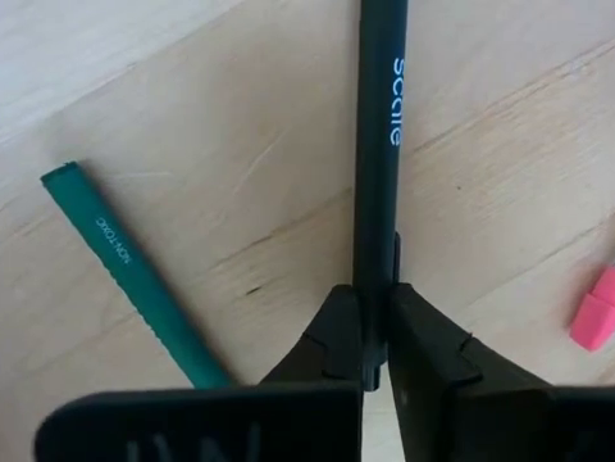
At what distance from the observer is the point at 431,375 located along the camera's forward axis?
0.061 meters

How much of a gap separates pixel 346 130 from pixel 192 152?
3.4 cm

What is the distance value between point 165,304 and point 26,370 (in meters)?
0.040

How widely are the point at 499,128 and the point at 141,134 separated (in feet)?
0.268

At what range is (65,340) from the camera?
103 millimetres

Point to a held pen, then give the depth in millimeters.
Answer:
[377,141], 91 millimeters

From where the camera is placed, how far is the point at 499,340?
115 millimetres

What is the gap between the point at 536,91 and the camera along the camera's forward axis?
95 mm

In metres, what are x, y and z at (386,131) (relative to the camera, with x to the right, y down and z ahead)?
(0.017, -0.022, 0.090)

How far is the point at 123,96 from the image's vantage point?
89 millimetres

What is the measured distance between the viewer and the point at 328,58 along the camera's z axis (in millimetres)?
89

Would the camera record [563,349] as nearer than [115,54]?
No

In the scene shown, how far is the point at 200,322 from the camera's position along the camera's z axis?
0.344 ft

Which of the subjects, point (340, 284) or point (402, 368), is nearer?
point (402, 368)

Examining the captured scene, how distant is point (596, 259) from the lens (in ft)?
0.360

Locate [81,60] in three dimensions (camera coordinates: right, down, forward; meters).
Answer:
(-0.045, -0.034, 0.086)
